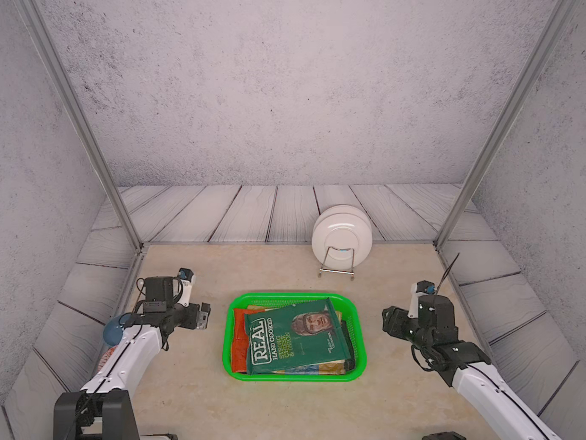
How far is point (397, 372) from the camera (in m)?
0.911
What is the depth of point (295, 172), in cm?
103.6
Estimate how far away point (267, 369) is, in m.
0.801
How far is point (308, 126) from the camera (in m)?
0.929
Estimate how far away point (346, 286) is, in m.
1.110
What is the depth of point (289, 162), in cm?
101.3
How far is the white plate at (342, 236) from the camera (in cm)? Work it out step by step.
Endpoints: (342, 204), (342, 268)
Actual span: about 21.3 cm
Span in the image = 268 - 204 = 64 px
Focal length: about 320 px
Depth = focal length * actual span / span in the image = 320 * 21.3 / 64 = 106.5 cm
